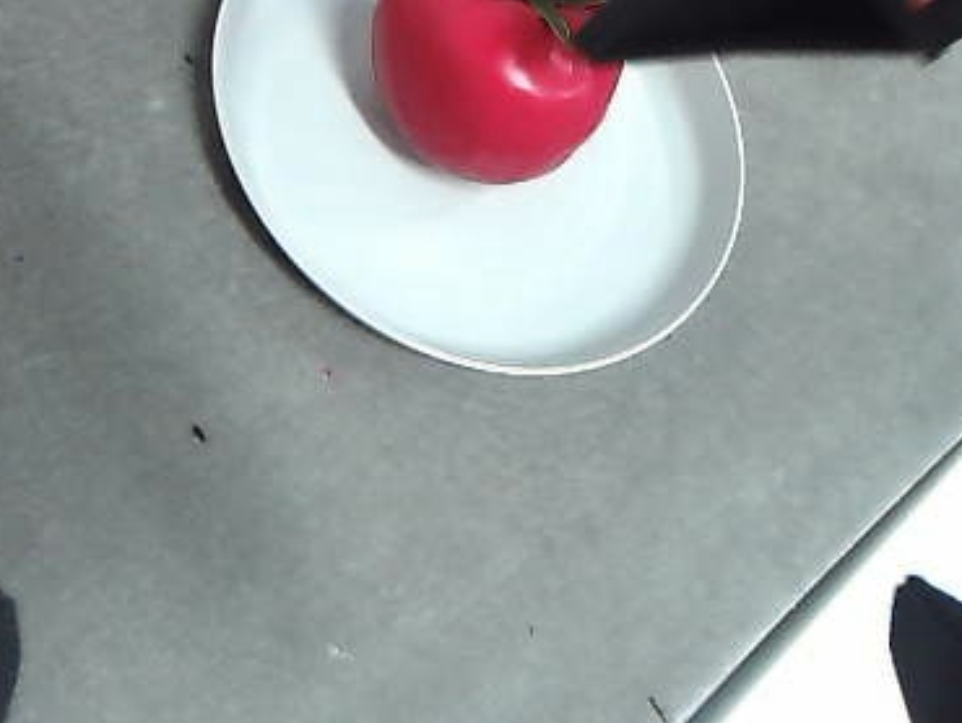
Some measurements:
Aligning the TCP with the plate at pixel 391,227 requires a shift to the left.
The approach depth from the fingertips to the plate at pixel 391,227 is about 26.1 cm.
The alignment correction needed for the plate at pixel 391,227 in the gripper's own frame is 2.3 cm left and 3.0 cm down.
